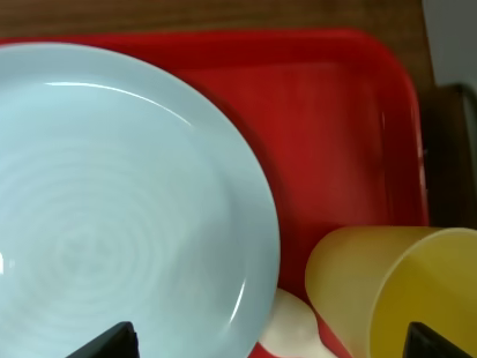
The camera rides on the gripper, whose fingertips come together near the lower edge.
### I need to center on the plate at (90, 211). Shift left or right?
Left

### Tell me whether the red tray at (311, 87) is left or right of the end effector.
Right

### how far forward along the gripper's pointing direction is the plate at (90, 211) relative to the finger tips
9.6 centimeters

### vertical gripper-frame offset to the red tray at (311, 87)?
Up by 4.0 centimeters

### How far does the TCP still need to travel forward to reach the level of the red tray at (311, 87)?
15.7 centimeters

